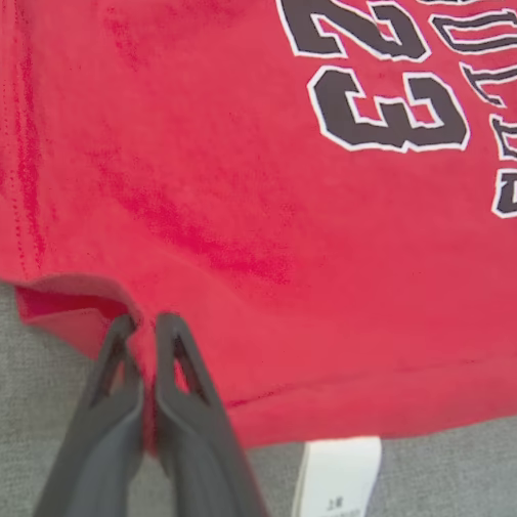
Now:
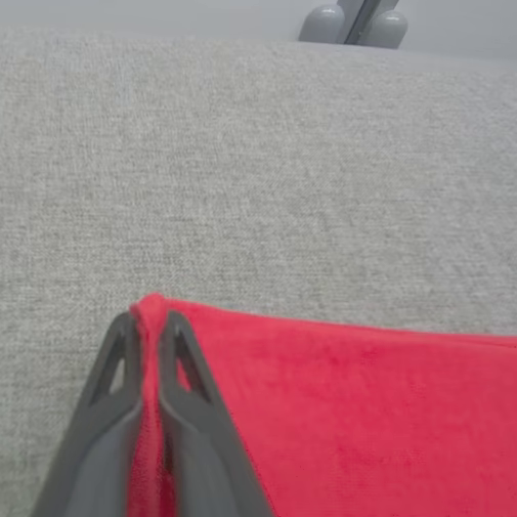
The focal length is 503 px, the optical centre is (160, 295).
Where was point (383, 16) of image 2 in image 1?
out of view
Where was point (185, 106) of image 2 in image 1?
out of view
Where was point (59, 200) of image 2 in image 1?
out of view
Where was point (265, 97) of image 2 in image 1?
out of view
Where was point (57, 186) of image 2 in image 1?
out of view
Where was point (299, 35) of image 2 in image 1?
out of view
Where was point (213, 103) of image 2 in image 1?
out of view
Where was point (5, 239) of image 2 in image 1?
out of view
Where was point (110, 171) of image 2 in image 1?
out of view
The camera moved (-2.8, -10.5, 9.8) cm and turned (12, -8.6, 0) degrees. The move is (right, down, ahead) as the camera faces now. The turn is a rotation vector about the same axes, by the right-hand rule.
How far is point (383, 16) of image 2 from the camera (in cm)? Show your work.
Same point in image 1: out of view, so can't triangulate
Depth ≈ 50.3 cm
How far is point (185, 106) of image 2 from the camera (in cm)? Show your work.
Same point in image 1: out of view, so can't triangulate
Depth ≈ 19.0 cm
